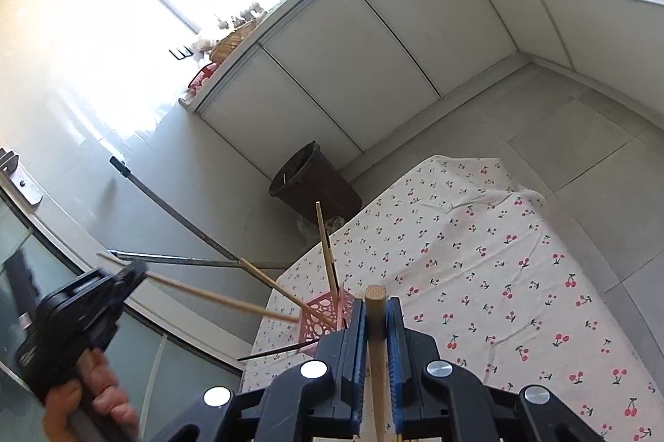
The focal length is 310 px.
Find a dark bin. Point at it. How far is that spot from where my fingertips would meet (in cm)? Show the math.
Where the fingertips would meet: pixel (379, 319), depth ~ 12.9 cm
Dark bin: pixel (307, 178), depth ~ 104.8 cm
Ahead = object depth - fingertip depth = 104.8 - 12.9 = 91.9 cm
Right of the fingertips ~ -24.0 cm
Down from the fingertips ~ -22.6 cm
Total distance = sqrt(ahead**2 + right**2 + down**2) = sqrt(91.9**2 + (-24.0)**2 + (-22.6)**2) = 97.6 cm
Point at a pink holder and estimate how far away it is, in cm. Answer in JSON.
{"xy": [313, 328], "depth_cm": 38.8}
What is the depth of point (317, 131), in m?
1.222
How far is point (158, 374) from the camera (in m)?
0.444
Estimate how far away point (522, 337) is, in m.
0.291
